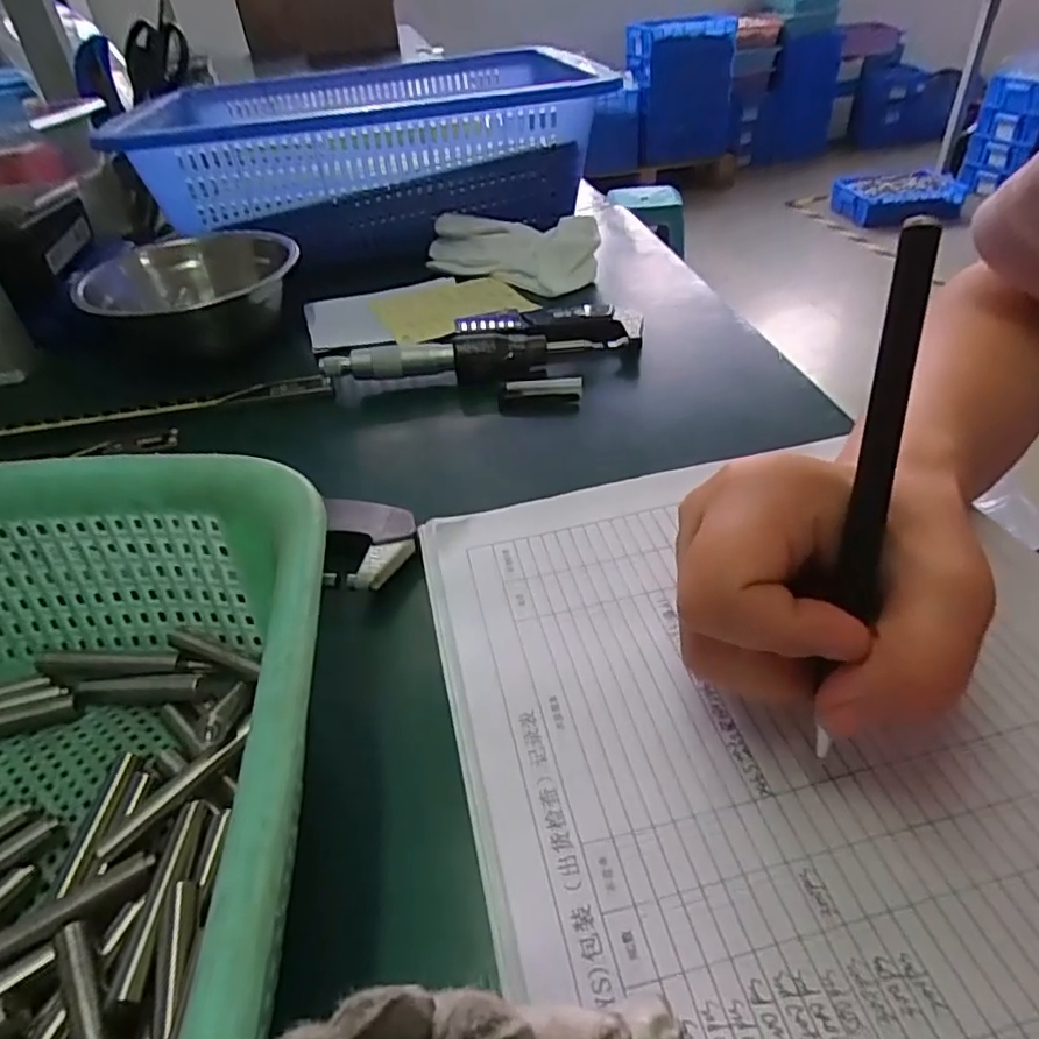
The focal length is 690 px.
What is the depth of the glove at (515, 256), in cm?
49.3
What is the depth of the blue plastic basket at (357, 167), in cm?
55.8
